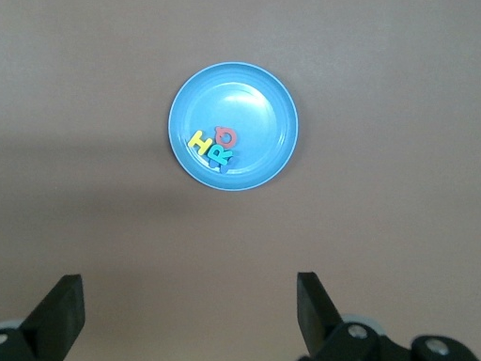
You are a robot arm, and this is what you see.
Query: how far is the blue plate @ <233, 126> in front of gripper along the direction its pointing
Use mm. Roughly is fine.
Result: Approx. 417 millimetres.
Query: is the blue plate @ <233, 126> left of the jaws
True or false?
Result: false
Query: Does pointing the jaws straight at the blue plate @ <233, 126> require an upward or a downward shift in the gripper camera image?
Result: Up, as the camera sees it.
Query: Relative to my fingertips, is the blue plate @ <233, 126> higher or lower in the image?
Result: The blue plate @ <233, 126> is higher in the image.
